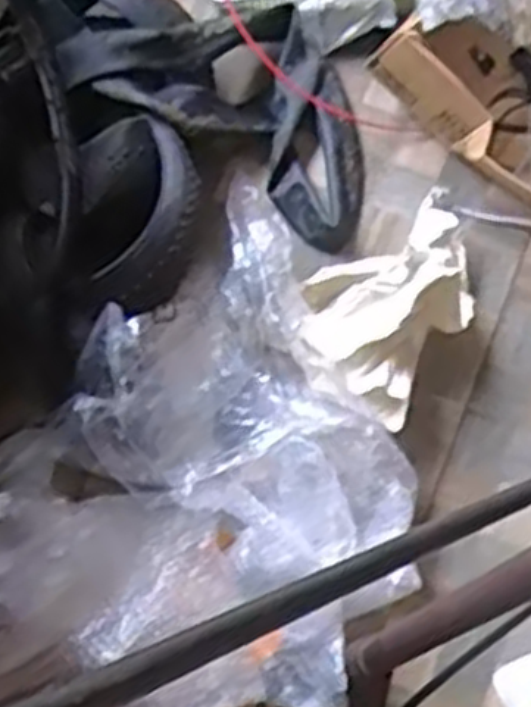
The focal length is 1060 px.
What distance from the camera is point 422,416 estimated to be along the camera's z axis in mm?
1265

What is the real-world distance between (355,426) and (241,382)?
142mm

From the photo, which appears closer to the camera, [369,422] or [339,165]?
[369,422]

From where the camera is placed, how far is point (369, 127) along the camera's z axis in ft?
4.488

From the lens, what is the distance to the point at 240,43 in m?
1.343

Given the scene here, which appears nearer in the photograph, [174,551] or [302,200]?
[174,551]

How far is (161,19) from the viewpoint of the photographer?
4.467ft

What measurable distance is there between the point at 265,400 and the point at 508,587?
17.15 inches

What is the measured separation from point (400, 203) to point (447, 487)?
35.7cm

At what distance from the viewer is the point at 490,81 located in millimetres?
1371

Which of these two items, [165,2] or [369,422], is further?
[165,2]

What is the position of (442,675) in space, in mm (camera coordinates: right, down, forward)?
(185, 336, 1118)

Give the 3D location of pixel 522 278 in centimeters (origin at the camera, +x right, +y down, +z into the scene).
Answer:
(31.9, -9.3, 129.5)

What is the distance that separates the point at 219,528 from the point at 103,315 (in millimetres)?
273

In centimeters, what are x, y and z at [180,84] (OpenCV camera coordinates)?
(-10.4, -32.9, 129.2)

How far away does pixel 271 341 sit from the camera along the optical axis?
50.96 inches

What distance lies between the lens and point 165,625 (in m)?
1.162

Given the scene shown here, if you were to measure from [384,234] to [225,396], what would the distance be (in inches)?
11.83

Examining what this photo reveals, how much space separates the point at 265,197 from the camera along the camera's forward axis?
4.267ft

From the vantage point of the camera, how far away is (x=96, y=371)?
3.715 ft

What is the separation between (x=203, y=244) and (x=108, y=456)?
0.318 m
